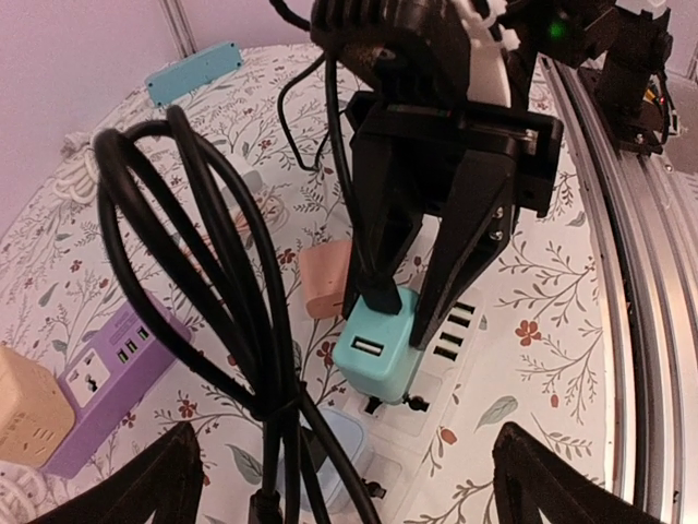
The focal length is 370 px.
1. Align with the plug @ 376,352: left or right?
right
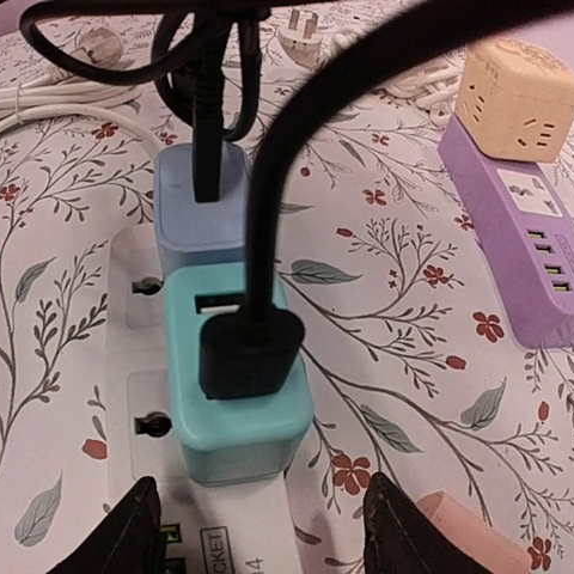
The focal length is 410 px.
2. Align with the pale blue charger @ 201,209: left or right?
left
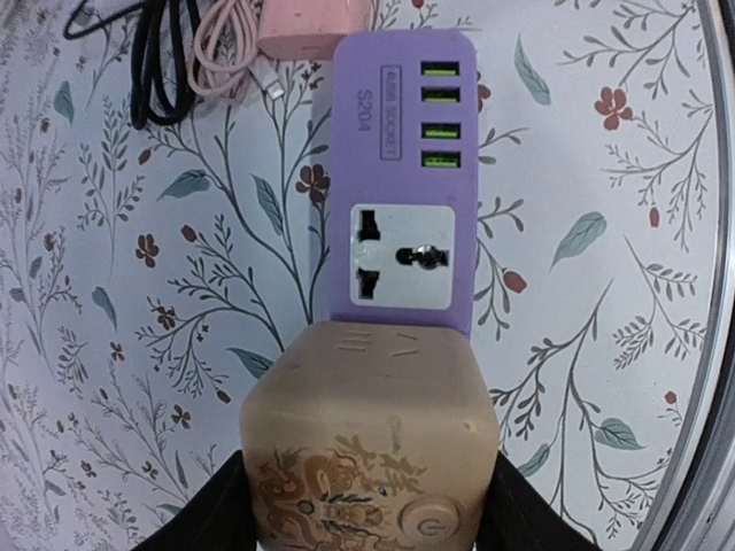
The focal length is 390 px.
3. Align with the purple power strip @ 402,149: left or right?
right
